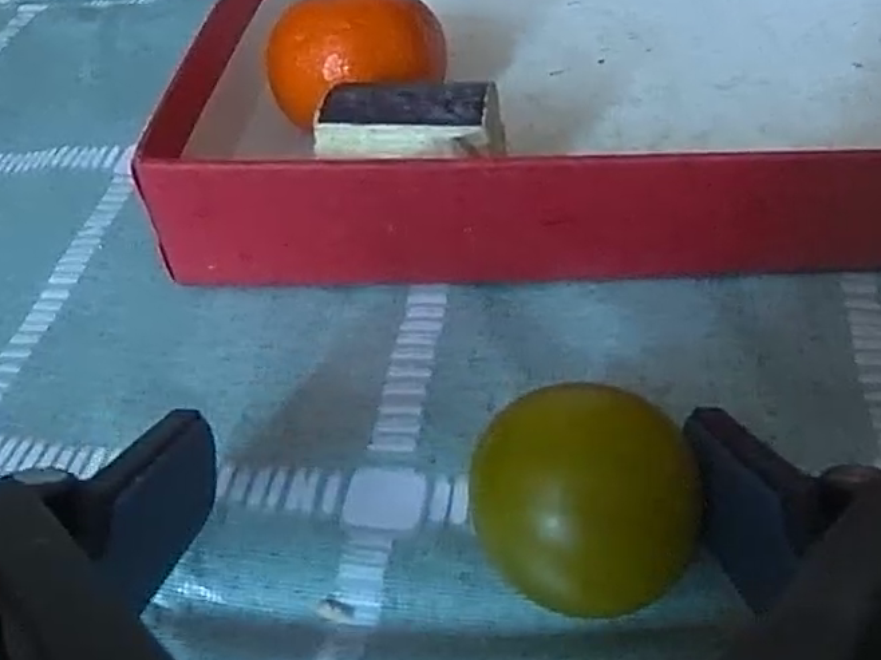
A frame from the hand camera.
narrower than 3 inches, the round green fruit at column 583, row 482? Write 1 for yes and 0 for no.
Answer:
1
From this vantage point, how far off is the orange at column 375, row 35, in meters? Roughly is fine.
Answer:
0.23 meters
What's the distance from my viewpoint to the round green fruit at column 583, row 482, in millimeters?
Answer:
123 millimeters
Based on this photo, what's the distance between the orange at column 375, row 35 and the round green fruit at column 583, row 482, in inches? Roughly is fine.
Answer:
5 inches
